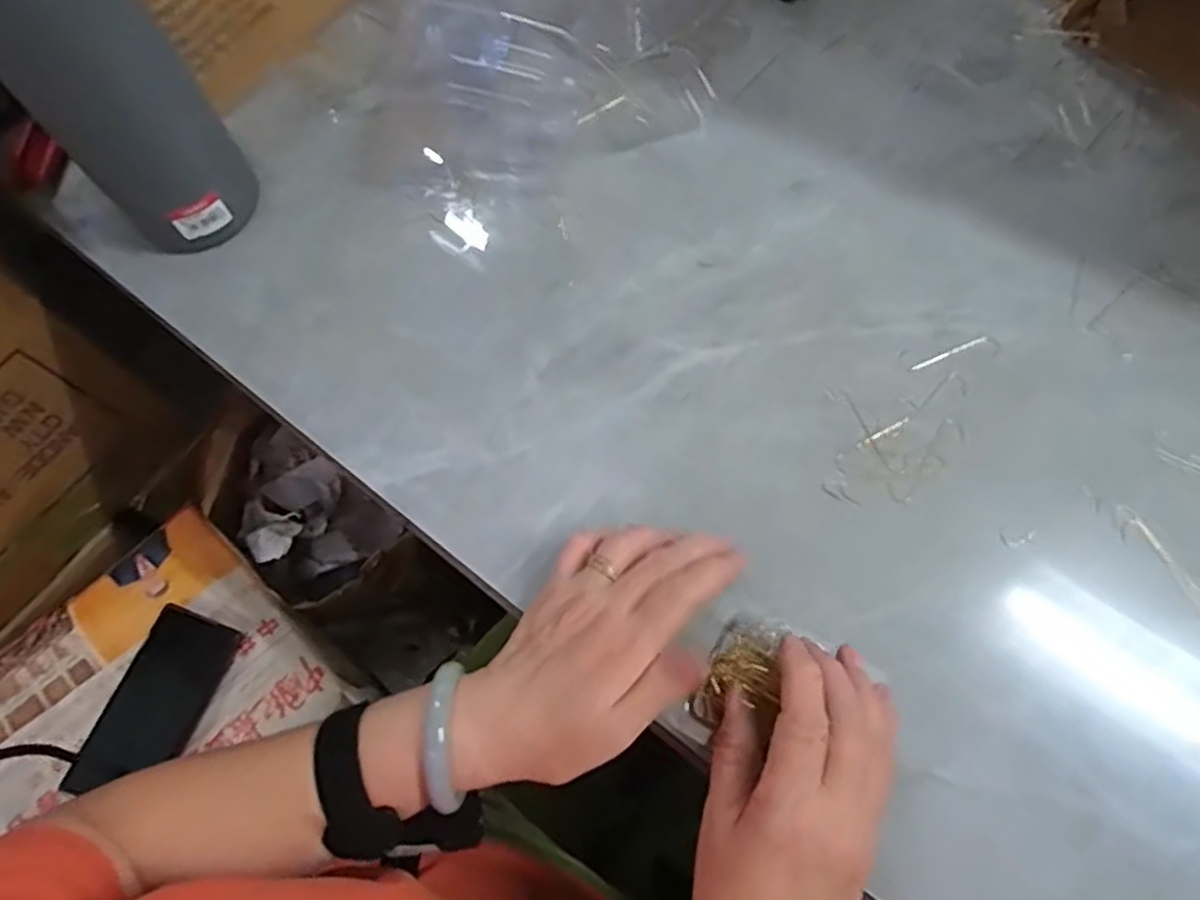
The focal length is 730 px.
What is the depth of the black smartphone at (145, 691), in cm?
63.4
